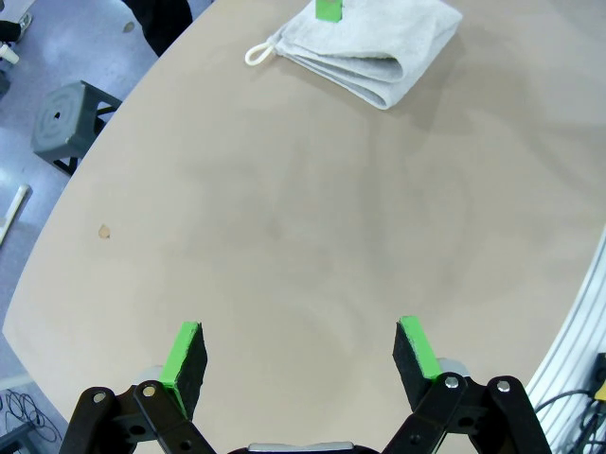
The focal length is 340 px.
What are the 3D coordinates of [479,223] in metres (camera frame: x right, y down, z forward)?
(0.185, -0.009, 0.325)

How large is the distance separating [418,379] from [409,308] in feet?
0.751

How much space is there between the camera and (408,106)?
350 mm

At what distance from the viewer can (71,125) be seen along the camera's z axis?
37.07 inches

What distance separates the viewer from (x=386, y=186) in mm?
340

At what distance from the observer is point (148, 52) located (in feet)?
4.573

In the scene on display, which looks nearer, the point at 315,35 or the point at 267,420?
the point at 267,420

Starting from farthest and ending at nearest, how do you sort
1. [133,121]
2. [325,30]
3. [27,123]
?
1. [27,123]
2. [133,121]
3. [325,30]

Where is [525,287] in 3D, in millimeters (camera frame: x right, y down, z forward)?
(239, 58, 310)

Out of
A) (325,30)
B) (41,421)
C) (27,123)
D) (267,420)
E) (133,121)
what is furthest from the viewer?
(27,123)

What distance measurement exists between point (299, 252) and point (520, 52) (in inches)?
15.42

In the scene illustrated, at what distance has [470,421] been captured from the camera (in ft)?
0.290

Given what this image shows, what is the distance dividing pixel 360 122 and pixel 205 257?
21.7 cm

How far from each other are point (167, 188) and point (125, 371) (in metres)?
0.217

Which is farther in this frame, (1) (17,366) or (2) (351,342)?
(1) (17,366)

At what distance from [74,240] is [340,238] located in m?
0.326

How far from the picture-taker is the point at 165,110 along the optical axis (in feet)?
1.243

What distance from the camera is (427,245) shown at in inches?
12.88

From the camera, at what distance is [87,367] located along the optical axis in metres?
0.343

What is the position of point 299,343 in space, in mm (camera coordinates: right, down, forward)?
(-2, 109, 326)

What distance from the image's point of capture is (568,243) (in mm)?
309

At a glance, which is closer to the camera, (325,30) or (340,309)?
(340,309)

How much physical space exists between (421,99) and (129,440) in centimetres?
39.0
